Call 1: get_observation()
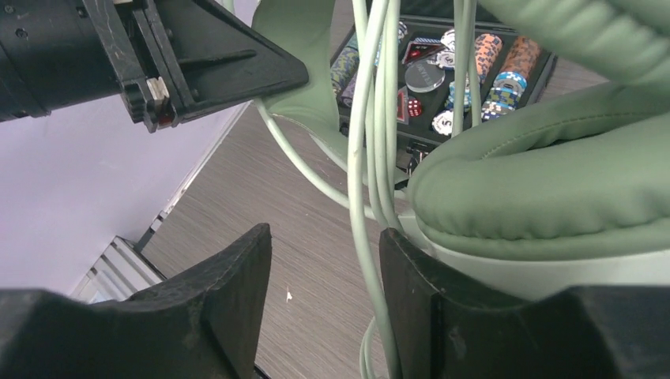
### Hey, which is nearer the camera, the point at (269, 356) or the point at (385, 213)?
The point at (385, 213)

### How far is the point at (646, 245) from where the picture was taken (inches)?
2.9 inches

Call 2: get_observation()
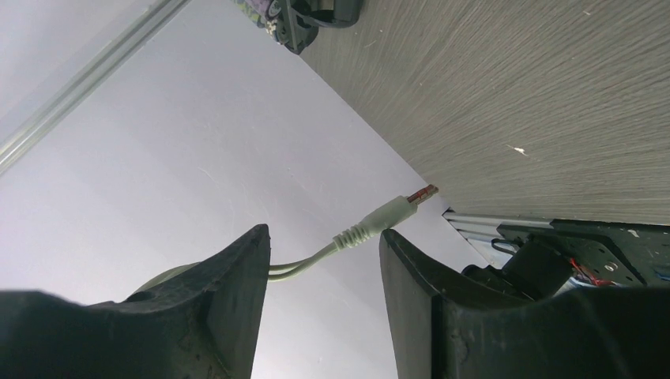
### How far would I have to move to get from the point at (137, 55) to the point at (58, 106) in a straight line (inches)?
7.4 inches

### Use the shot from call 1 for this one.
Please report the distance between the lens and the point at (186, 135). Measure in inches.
28.5 inches

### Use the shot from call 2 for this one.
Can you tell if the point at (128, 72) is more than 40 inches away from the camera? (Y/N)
N

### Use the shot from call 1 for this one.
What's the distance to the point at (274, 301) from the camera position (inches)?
19.8 inches

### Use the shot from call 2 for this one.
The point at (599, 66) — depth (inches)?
8.1 inches

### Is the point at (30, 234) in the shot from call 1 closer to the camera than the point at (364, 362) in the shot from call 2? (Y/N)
Y

